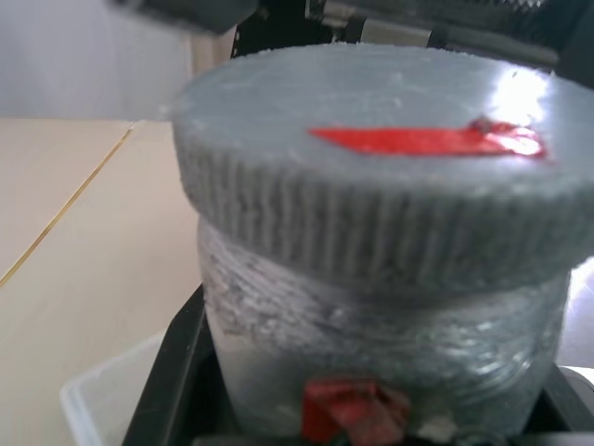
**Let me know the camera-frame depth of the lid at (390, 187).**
42 millimeters

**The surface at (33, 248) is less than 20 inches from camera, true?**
yes

